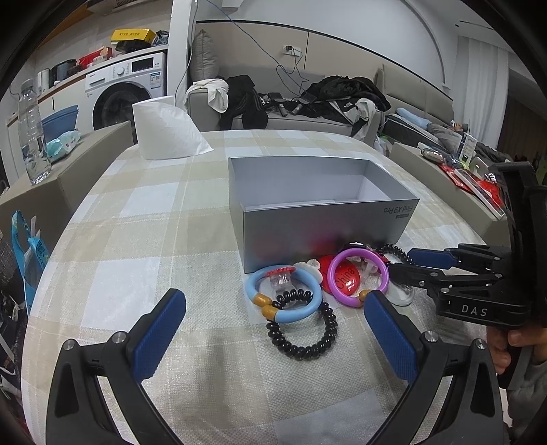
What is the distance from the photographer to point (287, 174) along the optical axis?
231 mm

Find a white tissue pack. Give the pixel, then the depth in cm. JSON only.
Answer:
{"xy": [168, 137], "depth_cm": 32.7}

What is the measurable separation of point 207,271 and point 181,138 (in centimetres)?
29.4

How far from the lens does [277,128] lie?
3.811 ft

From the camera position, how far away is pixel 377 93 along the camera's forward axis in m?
1.227

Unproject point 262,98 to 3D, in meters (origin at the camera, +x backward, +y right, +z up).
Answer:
(-1.290, -0.076, 0.968)

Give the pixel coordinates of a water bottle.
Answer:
(32, 134)

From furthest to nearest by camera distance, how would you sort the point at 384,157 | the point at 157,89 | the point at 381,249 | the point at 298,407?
the point at 157,89 > the point at 384,157 > the point at 381,249 > the point at 298,407

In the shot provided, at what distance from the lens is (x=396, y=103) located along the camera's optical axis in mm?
1750

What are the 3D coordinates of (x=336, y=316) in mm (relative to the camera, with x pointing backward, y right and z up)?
(-143, 47, -61)

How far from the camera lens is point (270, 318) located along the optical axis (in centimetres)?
12.8

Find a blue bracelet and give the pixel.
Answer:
(310, 307)

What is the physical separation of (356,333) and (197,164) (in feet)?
1.109

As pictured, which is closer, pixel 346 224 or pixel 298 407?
pixel 298 407

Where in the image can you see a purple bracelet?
(342,294)

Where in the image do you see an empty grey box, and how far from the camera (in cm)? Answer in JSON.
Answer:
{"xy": [325, 226], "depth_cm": 16.3}

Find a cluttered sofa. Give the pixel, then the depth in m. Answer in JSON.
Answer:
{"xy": [308, 103], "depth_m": 1.217}

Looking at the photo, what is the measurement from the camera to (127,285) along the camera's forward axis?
147mm

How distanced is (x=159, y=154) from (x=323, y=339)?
0.398 meters

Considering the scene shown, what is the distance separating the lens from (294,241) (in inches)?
6.47

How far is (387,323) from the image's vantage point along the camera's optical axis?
0.079m

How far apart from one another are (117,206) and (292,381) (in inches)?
11.22

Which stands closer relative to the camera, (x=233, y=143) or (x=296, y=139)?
(x=233, y=143)
